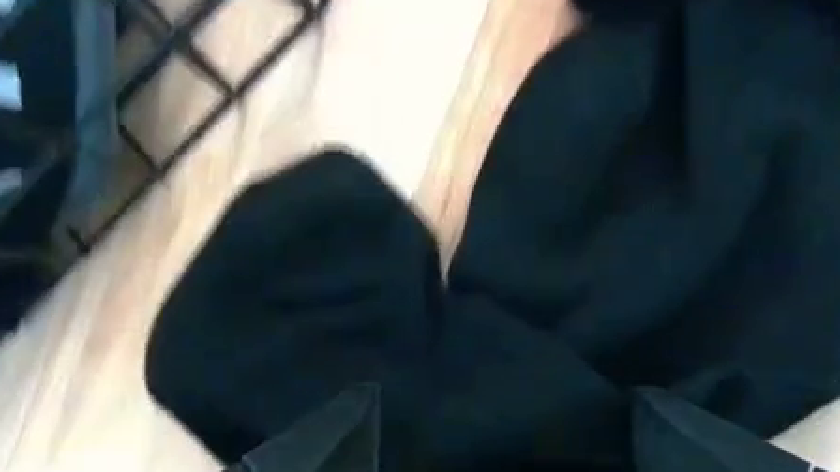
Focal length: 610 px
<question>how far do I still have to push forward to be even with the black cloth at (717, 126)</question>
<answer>approximately 35 millimeters</answer>
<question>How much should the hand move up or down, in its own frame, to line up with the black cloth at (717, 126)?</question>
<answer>up 50 millimeters</answer>
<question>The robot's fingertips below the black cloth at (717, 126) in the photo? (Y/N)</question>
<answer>Y</answer>
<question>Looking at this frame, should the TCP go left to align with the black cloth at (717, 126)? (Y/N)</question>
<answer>N</answer>
